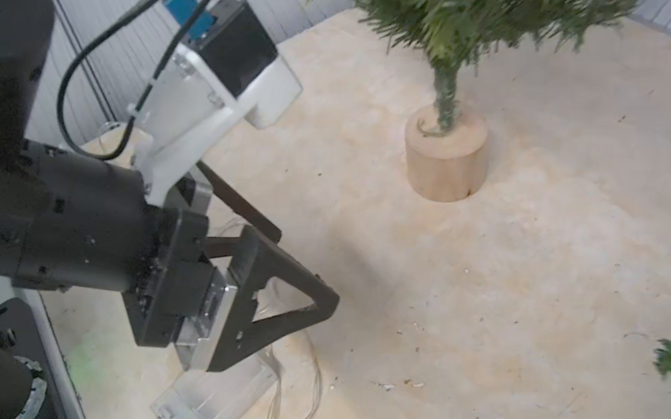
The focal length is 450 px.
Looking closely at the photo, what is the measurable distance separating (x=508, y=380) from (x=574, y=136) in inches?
10.05

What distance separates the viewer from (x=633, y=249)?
34.4cm

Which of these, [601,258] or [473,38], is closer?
[473,38]

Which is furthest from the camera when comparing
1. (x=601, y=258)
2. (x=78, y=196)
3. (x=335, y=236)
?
(x=335, y=236)

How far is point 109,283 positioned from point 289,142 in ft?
1.039

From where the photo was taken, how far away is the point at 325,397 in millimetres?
320

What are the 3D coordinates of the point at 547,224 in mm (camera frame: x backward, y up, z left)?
(-378, -13, -186)

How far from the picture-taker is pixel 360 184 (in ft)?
1.489

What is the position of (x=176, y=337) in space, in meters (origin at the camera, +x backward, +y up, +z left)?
(-0.226, -0.059, 0.076)

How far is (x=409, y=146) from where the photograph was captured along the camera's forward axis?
407 millimetres

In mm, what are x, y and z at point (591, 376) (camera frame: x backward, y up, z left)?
(-287, -108, -180)

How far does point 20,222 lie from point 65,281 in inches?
1.20

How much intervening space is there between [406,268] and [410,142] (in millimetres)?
104

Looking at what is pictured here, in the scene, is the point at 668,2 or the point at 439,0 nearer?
the point at 439,0

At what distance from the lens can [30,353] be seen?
1.275 feet

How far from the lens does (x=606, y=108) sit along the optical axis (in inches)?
17.94

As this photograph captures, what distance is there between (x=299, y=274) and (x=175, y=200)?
6.5 cm

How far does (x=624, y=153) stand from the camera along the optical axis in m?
0.412

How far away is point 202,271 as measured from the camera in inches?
8.46

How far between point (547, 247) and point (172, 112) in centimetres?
29.8

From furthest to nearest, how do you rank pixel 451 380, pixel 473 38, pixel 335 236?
pixel 335 236, pixel 451 380, pixel 473 38

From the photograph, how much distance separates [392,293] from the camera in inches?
14.37
